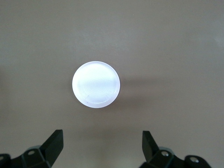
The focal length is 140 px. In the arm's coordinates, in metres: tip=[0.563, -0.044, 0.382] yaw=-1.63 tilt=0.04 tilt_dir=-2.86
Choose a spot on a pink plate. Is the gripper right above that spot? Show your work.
Pink plate: pixel (96, 84)
Where the gripper would land: (107, 85)
Offset right in the picture ≈ -0.046 m
Offset up in the picture ≈ 0.001 m
Picture right, in the arm's axes = (cos(yaw), sin(yaw)) = (cos(-1.63), sin(-1.63)) = (-0.059, -0.998)
Picture up, in the arm's axes = (-sin(yaw), cos(yaw)) = (0.998, -0.059)
Move = offset right × picture right + offset up × picture up = -0.046 × (-0.059, -0.998) + 0.001 × (0.998, -0.059) = (0.004, 0.046) m
Target = tip + move = (0.563, -0.044) + (0.004, 0.046) = (0.567, 0.002) m
Distance to move = √(0.004² + 0.046²) = 0.046 m
Lined up (within 0.02 m)? 0.046 ≥ 0.02, so no
